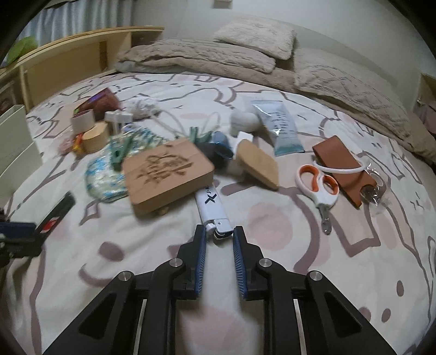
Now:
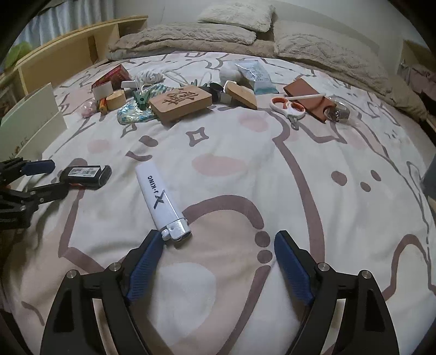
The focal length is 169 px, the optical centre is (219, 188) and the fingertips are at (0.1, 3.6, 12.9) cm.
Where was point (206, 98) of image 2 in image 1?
[203, 176]
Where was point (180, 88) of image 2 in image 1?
[169, 144]
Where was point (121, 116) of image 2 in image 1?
[87, 180]
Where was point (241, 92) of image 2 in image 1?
[258, 163]
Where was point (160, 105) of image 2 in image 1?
[131, 184]
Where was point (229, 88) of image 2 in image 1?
[241, 155]
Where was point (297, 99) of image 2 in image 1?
[331, 173]
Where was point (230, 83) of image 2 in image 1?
[243, 145]
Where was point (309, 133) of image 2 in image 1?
[342, 239]
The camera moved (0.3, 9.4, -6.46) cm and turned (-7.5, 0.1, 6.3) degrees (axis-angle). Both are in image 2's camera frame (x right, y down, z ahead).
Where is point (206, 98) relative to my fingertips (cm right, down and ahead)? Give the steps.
Same point in image 1: (203, 176)
Lens distortion: too large to triangulate
Estimated depth ≈ 20.0 cm
Right of the camera ≈ -1.8 cm
Down from the camera ≈ -11.7 cm
Offset = (right, down, depth) - fingertips = (-1.8, -11.7, 20.0) - (0.1, 3.6, 12.9) = (-1.9, -15.3, 7.1) cm
If I closed now, would that point be between the fingertips? no
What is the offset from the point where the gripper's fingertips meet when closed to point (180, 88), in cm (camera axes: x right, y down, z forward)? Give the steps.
Same point in image 1: (169, 144)
Lens distortion: too large to triangulate
Estimated depth ≈ 22.2 cm
Right of the camera ≈ -6.0 cm
Down from the camera ≈ -15.2 cm
Offset = (right, down, depth) - fingertips = (-6.0, -15.2, 22.2) - (0.1, 3.6, 12.9) = (-6.1, -18.8, 9.3) cm
If I closed now, would that point be between the fingertips? no
